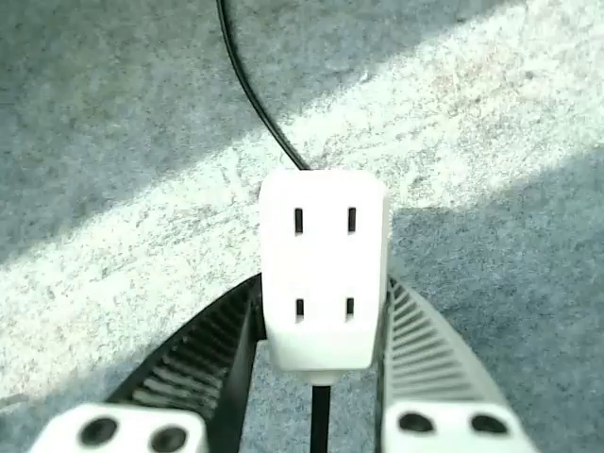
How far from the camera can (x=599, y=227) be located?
19.7cm

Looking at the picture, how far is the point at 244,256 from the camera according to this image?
20.6 cm

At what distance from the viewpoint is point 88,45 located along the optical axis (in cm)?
19.2

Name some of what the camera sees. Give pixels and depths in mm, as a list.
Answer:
- white outlet socket block [324, 254]: 106 mm

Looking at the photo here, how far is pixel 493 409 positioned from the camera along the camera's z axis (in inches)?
2.99

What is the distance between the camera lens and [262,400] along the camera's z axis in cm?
22.1

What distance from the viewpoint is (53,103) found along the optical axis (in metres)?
0.197

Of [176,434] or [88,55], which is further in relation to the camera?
[88,55]

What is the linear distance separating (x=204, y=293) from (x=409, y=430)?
152mm

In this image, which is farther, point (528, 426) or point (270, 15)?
point (528, 426)

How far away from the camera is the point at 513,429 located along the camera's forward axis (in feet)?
0.234

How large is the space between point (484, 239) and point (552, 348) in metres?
0.067

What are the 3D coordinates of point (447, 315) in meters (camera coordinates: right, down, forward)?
(0.071, 0.043, 0.207)

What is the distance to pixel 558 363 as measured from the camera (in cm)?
21.1

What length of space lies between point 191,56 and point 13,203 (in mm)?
112

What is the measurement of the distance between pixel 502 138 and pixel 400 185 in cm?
4.9

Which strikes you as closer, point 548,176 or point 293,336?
point 293,336

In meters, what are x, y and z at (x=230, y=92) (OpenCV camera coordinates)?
(-0.032, -0.061, 0.193)
